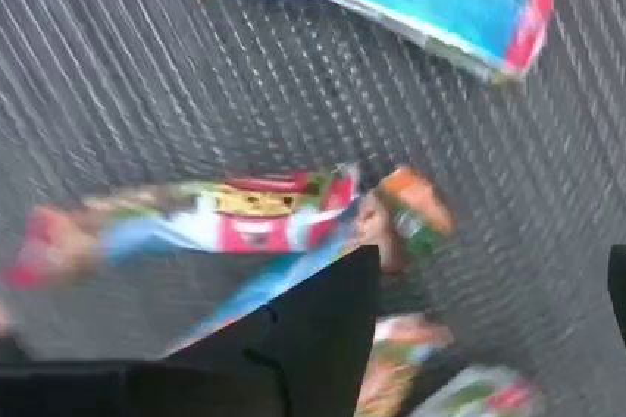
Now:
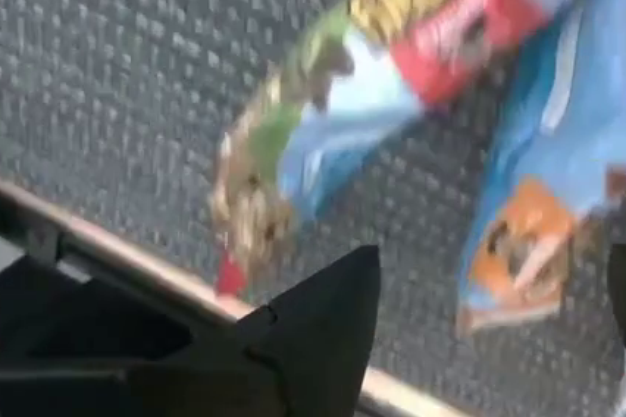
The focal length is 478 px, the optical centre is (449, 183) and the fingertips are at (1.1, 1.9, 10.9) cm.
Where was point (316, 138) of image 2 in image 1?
[150, 227]
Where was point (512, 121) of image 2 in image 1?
[258, 281]
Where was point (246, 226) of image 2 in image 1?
[60, 251]
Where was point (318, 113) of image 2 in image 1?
[162, 219]
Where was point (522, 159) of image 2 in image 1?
[252, 301]
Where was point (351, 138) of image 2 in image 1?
[171, 238]
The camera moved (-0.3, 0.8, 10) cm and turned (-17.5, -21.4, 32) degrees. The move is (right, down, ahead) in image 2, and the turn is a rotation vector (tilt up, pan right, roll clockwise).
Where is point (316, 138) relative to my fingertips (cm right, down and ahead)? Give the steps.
Same point in image 1: (150, 227)
Lens distortion: small
With the camera's turn undone = (150, 227) rotated by (17.5, 21.4, -32) degrees = (376, 175)
Shift in x = 376 - 316 = 60 px
Pixels from centre = 376 - 449 = -73 px
Depth = (focal length · move right - pixels from centre · move ahead) / shift = (478 · (-0.3) - (-73) · 10) / 60 = (-143.4 - (-730)) / 60 = 586.6 / 60 = 9.8 cm
Right of the camera = (x - centre x) · depth / focal length = (316 - 449) · 9.8 / 478 = -2.7 cm
Down from the camera = (y - centre y) · depth / focal length = (138 - 183) · 9.8 / 478 = -0.9 cm
Offset = (right, down, depth) - fingertips = (-2.7, -0.9, 9.8) - (1.1, 1.9, 10.9) = (-3.8, -2.8, -1.1) cm
Between the fingers? no
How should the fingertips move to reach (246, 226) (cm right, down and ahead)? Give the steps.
Same point in image 1: (60, 251)
Lens distortion: small
With the camera's turn undone = (60, 251) rotated by (17.5, 21.4, -32) degrees = (335, 224)
Shift in x = 335 - 246 = 89 px
Pixels from centre = 335 - 449 = -114 px
Depth = (focal length · move right - pixels from centre · move ahead) / shift = (478 · (-0.3) - (-114) · 10) / 89 = (-143.4 - (-1140)) / 89 = 996.6 / 89 = 11.2 cm
Right of the camera = (x - centre x) · depth / focal length = (246 - 449) · 11.2 / 478 = -4.8 cm
Down from the camera = (y - centre y) · depth / focal length = (226 - 183) · 11.2 / 478 = 1.0 cm
Offset = (right, down, depth) - fingertips = (-4.8, 1.0, 11.2) - (1.1, 1.9, 10.9) = (-5.9, -0.9, 0.3) cm
Between the fingers? no
